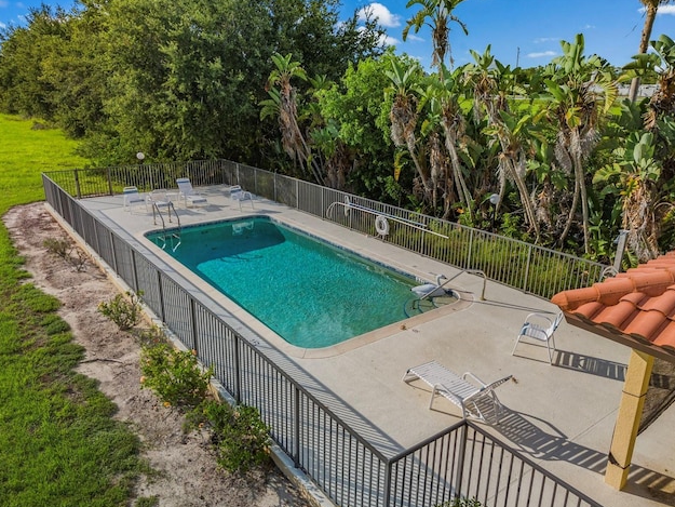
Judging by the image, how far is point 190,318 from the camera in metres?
8.03

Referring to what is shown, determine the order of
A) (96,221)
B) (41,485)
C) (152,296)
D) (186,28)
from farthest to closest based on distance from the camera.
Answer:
(186,28)
(96,221)
(152,296)
(41,485)

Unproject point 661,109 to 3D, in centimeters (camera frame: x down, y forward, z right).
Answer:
(-318, 1088, 718)

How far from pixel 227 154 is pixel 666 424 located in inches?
807

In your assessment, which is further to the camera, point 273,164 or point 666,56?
point 273,164

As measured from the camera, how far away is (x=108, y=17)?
22.4 meters

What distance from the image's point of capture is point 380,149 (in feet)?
56.1

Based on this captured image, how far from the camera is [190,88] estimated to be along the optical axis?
1911 cm

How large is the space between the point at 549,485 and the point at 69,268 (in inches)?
455

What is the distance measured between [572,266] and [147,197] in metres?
14.0

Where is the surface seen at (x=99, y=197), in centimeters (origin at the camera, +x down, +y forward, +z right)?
(-225, 1964, -952)

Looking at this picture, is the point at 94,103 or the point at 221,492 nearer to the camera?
the point at 221,492

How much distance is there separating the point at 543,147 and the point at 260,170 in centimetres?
1135

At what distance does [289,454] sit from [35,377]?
4346 mm

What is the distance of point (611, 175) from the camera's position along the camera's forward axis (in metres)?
12.5

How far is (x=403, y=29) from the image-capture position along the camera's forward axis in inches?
531

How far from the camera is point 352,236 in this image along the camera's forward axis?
50.1 feet

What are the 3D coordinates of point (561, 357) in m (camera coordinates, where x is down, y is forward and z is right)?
(1.76, 8.33, 3.79)

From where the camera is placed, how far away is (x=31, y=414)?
6.60 m

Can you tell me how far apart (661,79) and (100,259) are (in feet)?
45.2

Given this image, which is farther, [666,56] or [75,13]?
[75,13]

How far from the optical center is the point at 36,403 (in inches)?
268

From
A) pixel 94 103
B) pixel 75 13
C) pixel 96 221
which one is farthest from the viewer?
pixel 75 13
